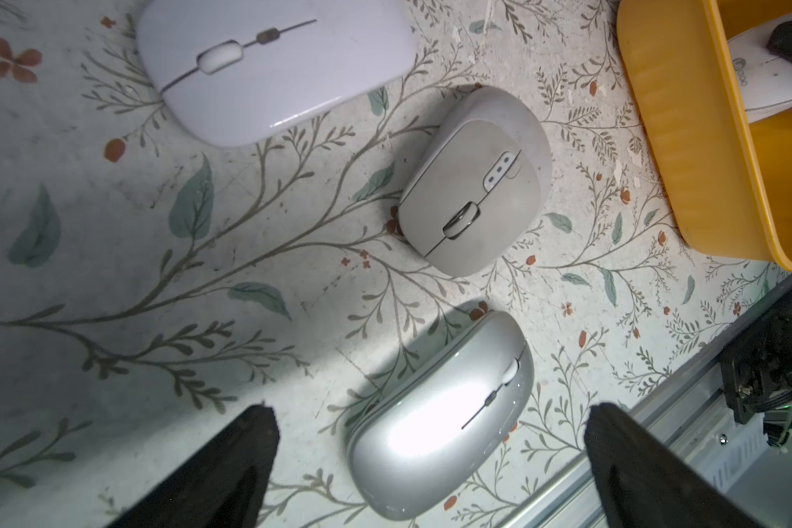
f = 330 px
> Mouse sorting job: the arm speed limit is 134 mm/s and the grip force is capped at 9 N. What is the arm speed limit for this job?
The arm speed limit is 134 mm/s.
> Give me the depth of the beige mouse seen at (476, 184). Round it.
15cm.
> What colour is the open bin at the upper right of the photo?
The bin is yellow-orange.
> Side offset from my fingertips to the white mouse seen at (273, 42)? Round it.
6cm to the left.
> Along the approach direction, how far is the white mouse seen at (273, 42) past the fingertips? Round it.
8cm.
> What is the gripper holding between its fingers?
Nothing
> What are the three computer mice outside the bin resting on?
A floral-patterned surface
